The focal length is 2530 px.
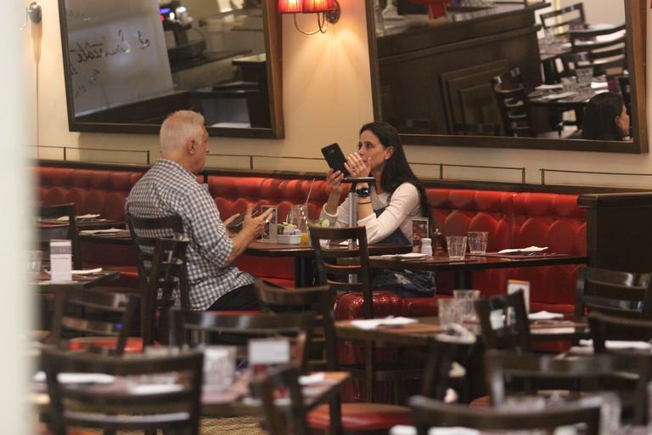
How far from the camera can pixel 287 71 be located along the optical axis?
18.1 meters

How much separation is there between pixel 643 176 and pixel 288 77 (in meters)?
4.67

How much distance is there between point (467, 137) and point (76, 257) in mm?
2673

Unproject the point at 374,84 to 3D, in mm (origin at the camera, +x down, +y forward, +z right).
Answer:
(-878, 16719, 322)

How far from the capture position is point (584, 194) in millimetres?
13109

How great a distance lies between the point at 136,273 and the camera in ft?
55.1

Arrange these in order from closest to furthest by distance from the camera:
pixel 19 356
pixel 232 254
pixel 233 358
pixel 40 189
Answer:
1. pixel 19 356
2. pixel 233 358
3. pixel 232 254
4. pixel 40 189

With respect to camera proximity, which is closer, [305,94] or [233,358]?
[233,358]

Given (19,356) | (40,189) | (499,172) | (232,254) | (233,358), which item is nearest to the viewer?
(19,356)

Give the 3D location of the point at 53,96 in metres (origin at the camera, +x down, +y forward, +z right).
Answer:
(-1.03, 21.45, -2.31)

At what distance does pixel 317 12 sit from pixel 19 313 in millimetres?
13039

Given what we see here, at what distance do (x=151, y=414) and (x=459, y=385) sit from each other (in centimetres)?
126

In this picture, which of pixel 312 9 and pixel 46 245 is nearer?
pixel 46 245

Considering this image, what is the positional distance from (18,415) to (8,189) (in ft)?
1.38

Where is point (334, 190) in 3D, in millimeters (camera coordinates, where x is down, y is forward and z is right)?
(-149, 14133, 50)

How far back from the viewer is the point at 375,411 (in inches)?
350

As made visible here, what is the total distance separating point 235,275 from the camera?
1285 centimetres

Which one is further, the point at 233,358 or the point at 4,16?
the point at 233,358

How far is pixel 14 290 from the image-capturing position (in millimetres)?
4254

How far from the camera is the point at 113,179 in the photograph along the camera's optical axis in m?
19.0

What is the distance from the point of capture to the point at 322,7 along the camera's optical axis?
1697cm

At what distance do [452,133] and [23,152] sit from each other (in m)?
11.7

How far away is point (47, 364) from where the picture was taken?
265 inches
